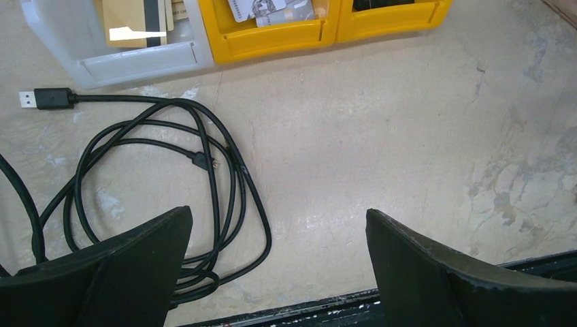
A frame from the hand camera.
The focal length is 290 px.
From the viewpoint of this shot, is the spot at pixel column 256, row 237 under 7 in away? No.
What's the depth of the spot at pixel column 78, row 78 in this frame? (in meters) 0.249 m, roughly.
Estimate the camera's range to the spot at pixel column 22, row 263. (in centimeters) It's about 28.7 cm away.
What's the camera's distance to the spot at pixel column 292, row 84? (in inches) About 12.5 in.
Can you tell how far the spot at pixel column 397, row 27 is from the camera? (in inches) I'd say 11.8 in.
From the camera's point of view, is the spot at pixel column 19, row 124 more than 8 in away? Yes.
